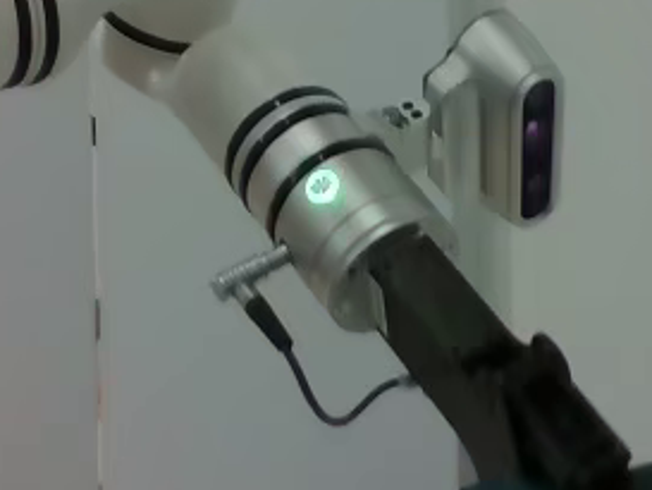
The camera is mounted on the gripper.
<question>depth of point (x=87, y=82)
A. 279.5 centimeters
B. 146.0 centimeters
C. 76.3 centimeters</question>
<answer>B.</answer>
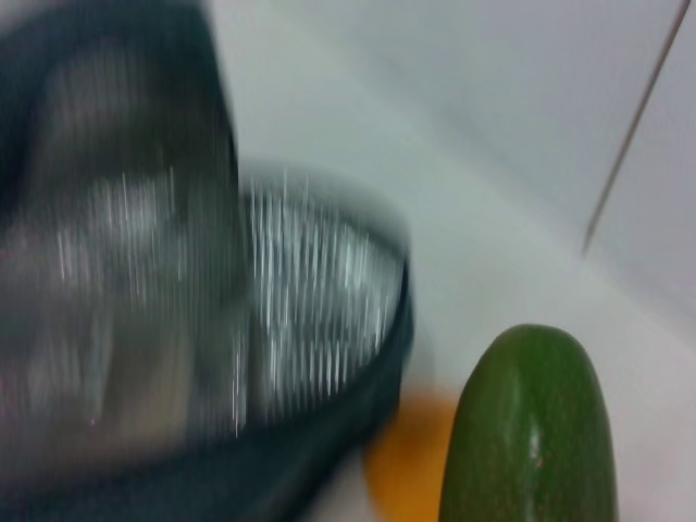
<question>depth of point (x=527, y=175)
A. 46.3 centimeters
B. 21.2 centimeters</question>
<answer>A.</answer>
